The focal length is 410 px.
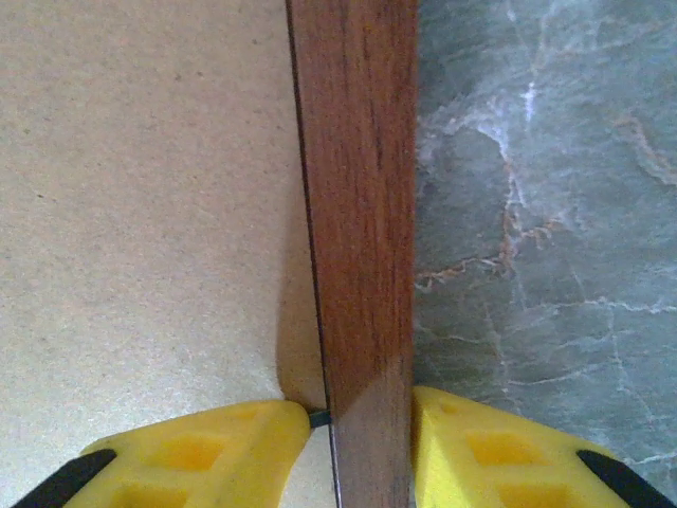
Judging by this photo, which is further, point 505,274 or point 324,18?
point 505,274

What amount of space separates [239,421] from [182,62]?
62mm

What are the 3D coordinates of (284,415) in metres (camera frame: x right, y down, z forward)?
(-0.012, 0.034, 0.084)

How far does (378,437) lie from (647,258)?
0.061m

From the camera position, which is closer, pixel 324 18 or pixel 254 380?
pixel 324 18

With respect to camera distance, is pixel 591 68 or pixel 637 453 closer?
pixel 591 68

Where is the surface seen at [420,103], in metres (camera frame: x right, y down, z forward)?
(0.013, -0.024, 0.067)

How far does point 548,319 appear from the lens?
8.3 centimetres

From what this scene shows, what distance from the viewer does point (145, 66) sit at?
0.225ft

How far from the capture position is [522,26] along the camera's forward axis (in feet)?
0.201

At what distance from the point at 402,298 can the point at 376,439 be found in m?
0.033

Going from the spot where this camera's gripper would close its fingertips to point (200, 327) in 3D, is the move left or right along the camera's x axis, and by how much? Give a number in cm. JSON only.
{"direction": "left", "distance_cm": 3.1}

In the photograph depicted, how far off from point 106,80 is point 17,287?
0.170 ft

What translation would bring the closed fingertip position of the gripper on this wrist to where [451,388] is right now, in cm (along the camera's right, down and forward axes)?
(2.4, -0.4, -0.1)

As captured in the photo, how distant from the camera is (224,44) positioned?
66 millimetres

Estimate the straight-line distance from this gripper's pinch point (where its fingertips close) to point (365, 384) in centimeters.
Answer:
2.0

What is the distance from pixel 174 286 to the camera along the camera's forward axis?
0.279 ft

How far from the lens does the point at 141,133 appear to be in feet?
0.241

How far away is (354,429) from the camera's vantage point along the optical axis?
0.268ft

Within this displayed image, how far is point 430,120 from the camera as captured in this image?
2.69 inches

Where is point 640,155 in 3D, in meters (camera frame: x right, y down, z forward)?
(0.049, -0.016, 0.068)

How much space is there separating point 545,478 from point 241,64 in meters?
0.077

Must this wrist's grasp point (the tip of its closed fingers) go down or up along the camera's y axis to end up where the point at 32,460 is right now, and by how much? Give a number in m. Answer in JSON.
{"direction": "down", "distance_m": 0.019}

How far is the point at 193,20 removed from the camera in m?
0.065

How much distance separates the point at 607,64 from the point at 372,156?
3.9 cm
